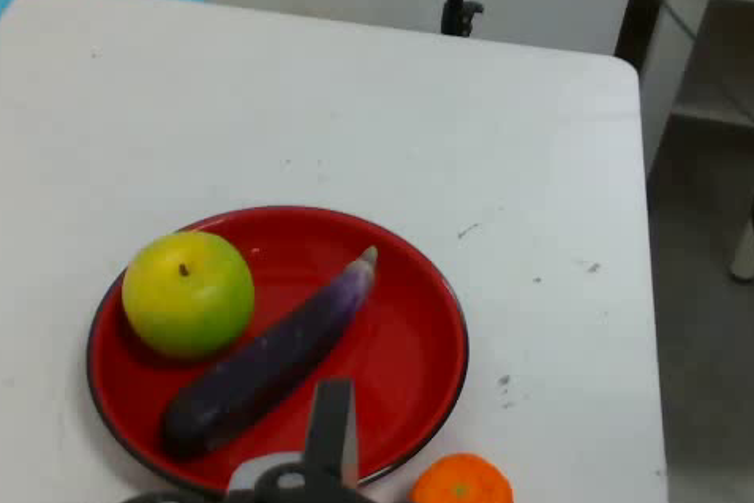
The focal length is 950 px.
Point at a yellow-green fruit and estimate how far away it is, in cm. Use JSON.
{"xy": [187, 290], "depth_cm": 60.4}
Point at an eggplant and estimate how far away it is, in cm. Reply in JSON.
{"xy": [242, 388], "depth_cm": 59.3}
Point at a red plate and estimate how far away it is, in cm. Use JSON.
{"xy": [403, 353], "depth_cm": 65.4}
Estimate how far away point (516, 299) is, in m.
0.71
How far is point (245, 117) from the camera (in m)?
0.82
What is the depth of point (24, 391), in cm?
61.9
